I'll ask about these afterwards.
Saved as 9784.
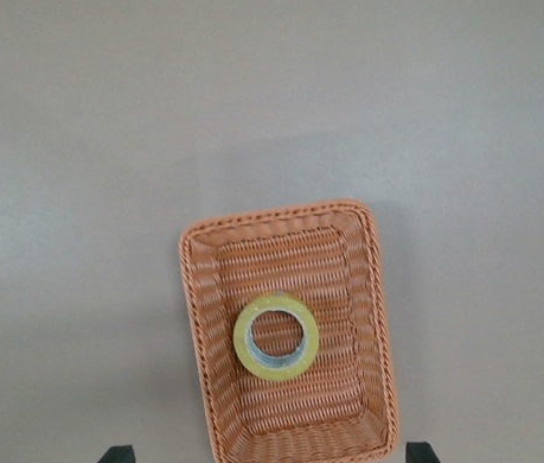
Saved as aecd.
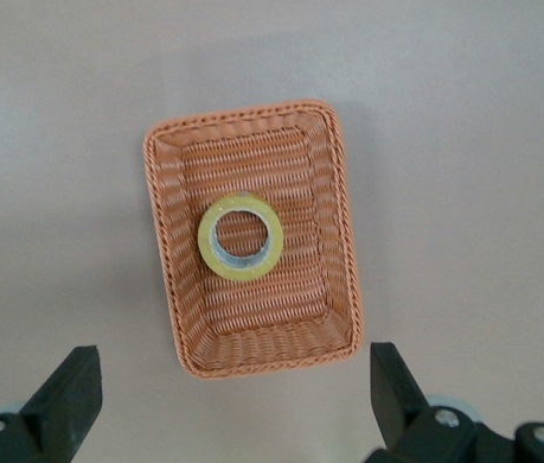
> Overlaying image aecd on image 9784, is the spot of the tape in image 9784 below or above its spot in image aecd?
Below
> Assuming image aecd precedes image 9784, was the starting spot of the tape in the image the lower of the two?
No
